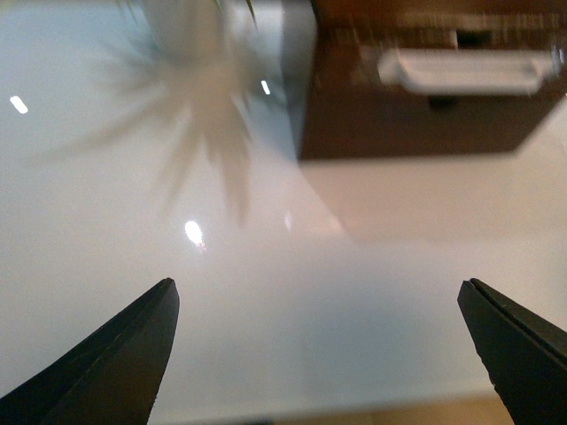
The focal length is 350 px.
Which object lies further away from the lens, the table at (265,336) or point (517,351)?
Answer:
Farther: the table at (265,336)
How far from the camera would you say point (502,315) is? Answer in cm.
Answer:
Around 8.4 cm.
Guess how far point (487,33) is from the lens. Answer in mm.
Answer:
Point (487,33) sits about 355 mm away.
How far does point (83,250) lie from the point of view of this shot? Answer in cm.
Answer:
Its depth is about 40.6 cm.
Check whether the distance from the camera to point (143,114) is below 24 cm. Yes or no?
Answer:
no
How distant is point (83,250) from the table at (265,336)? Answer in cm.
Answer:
I'd say 23.2 cm.
